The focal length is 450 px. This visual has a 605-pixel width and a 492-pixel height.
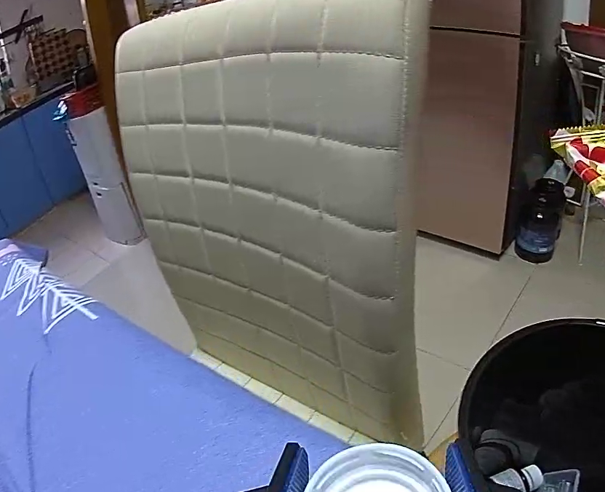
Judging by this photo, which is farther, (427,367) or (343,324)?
(427,367)

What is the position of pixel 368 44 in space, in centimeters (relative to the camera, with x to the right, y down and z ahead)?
(3.9, -13.8, 28.0)

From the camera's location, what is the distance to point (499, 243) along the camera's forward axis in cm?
144.9

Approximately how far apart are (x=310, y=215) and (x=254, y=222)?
0.086 metres

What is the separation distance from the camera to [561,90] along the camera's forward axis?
1.552m

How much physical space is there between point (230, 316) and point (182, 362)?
30.5cm

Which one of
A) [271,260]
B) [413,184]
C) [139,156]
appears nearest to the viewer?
[413,184]

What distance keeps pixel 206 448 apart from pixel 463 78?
1317 millimetres

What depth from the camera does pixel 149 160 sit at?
1.673 ft

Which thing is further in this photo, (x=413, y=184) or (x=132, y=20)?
(x=132, y=20)

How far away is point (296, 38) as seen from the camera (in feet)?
1.063

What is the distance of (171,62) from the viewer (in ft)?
1.422

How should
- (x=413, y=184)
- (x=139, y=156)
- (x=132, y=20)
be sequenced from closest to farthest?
(x=413, y=184), (x=139, y=156), (x=132, y=20)

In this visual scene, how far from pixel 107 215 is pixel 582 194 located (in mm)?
2141

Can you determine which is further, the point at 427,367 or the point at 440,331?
the point at 440,331

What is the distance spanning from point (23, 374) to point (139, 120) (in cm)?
31.5

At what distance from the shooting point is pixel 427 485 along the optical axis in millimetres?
104

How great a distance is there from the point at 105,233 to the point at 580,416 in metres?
2.375

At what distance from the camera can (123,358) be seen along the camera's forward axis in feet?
0.915

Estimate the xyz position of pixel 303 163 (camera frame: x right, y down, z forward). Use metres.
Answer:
(0.000, -0.067, 0.362)

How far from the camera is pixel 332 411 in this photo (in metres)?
0.543

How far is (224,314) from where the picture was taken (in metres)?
0.583

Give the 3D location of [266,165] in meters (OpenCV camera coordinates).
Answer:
(-0.033, -0.073, 0.399)
